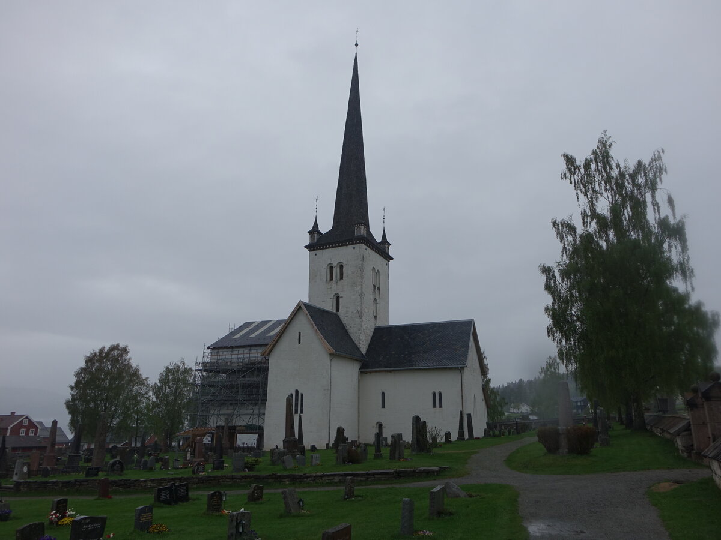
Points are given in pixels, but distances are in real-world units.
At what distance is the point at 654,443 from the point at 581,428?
4102 mm

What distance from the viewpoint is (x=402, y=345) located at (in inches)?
1559

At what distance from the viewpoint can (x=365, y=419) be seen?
3759cm

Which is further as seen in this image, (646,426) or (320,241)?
(320,241)

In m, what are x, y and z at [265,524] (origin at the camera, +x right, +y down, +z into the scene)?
(-2.35, 6.32, 12.25)

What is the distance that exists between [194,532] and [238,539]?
211 cm

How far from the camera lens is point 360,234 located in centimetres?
4212

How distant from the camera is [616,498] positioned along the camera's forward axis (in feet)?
41.0

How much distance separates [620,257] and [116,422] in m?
50.7

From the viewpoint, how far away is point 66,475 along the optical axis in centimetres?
2669

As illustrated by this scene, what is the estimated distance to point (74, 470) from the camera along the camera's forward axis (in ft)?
94.4

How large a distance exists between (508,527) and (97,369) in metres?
51.3

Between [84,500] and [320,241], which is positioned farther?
[320,241]

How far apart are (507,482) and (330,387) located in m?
19.7

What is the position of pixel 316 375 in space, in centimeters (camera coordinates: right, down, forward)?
(-313, 752, 3497)

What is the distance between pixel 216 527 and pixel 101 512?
5.90 m

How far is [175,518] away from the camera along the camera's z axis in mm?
13570

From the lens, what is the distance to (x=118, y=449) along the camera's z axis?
29375mm

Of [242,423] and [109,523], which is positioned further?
[242,423]

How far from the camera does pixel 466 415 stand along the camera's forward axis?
1373 inches

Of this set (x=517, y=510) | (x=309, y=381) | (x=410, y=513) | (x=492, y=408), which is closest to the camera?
(x=410, y=513)

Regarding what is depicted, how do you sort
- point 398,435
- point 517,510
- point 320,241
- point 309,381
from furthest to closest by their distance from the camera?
1. point 320,241
2. point 309,381
3. point 398,435
4. point 517,510

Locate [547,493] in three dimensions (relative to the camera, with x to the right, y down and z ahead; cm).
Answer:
(516, 619, 1364)
